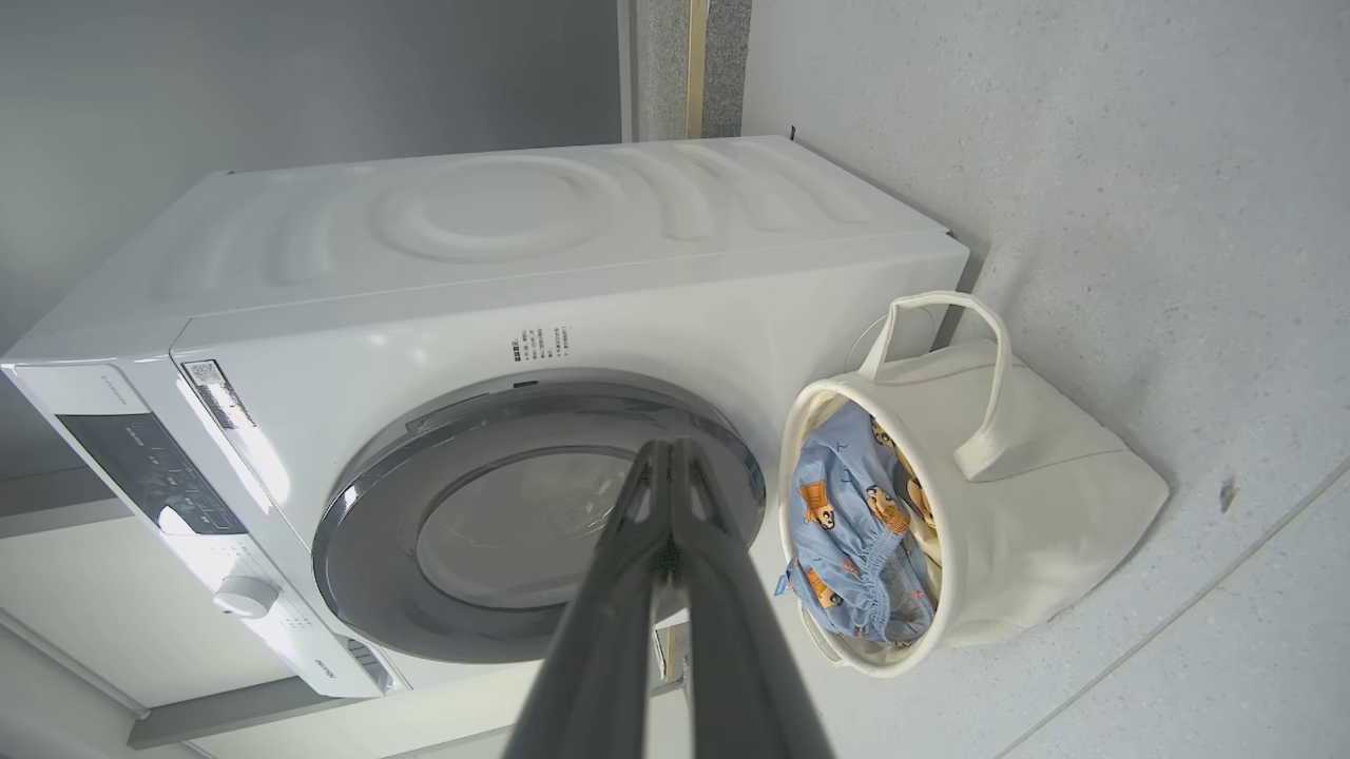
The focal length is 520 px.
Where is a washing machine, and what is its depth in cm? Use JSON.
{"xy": [367, 367], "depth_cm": 42.2}
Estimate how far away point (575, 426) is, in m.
0.489
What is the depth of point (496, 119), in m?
1.130
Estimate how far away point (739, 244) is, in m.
0.496
